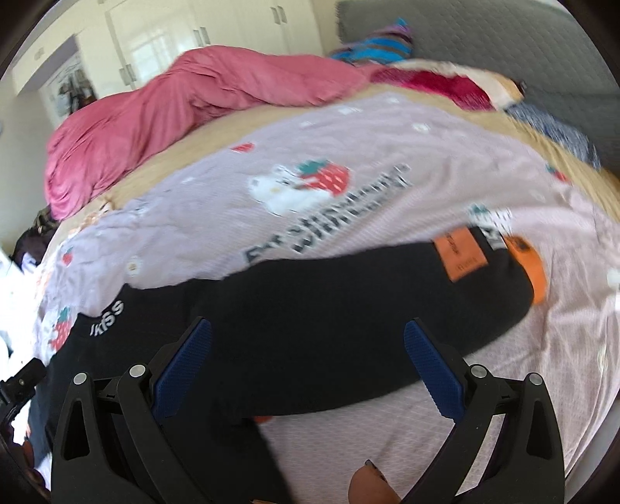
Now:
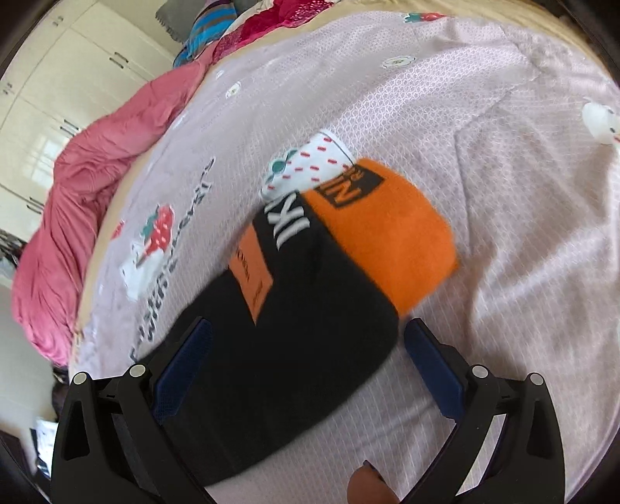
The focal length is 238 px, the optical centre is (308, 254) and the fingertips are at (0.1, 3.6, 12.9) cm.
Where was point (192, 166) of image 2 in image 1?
[375, 155]
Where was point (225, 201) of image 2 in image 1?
[428, 201]
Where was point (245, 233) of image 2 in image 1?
[458, 230]
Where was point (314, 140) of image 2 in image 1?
[502, 211]
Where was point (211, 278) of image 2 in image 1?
[417, 240]
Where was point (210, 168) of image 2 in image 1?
[405, 171]
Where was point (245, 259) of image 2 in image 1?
[454, 242]
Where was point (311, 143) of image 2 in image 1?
[502, 212]
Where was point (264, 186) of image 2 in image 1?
[471, 214]
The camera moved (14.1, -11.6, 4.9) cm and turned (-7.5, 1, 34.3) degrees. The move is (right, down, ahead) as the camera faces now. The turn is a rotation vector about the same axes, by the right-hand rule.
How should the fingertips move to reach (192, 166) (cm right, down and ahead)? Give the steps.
In image 1: (375, 155)
Lens distortion: too large to triangulate
Depth by eye ≈ 27.5 cm
Right of the camera ≈ -15.4 cm
Down from the camera ≈ -11.7 cm
From the fingertips = (right, down, depth) - fingertips = (-15.4, -11.7, 27.5) - (0.1, 3.6, 12.9) = (-15.5, -15.3, 14.6) cm
Between the fingers? no
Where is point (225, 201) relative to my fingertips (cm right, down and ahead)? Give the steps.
In image 1: (428, 201)
Lens distortion: too large to triangulate
Depth by eye ≈ 19.1 cm
Right of the camera ≈ -7.1 cm
Down from the camera ≈ -4.5 cm
From the fingertips = (right, down, depth) - fingertips = (-7.1, -4.5, 19.1) - (0.1, 3.6, 12.9) = (-7.2, -8.1, 6.2) cm
Between the fingers? no
